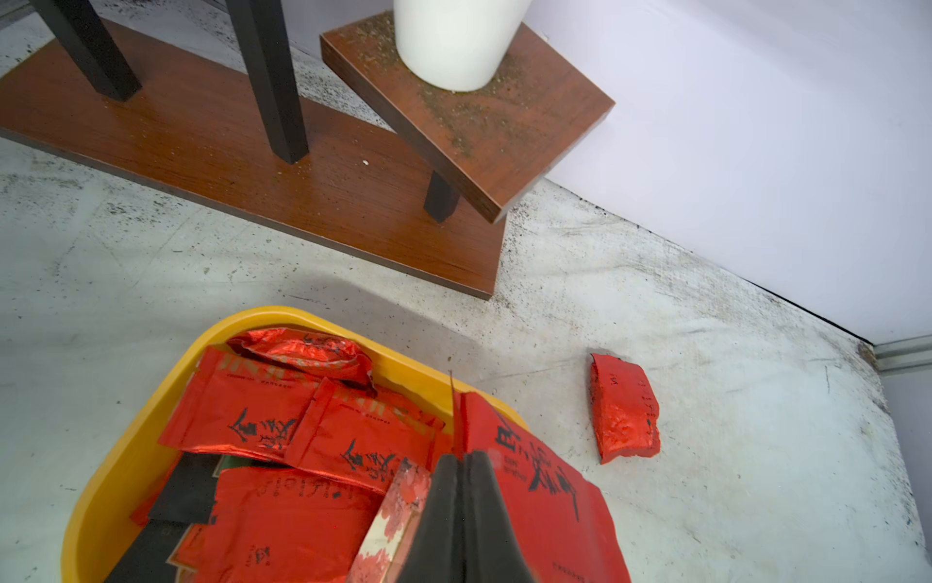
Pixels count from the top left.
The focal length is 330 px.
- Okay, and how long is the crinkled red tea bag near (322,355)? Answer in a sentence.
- The physical length of the crinkled red tea bag near (322,355) comes to roughly 9.1 centimetres.
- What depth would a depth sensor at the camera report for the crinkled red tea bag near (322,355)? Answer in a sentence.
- Along the camera's viewing axis, the crinkled red tea bag near (322,355) is 21.5 centimetres out.
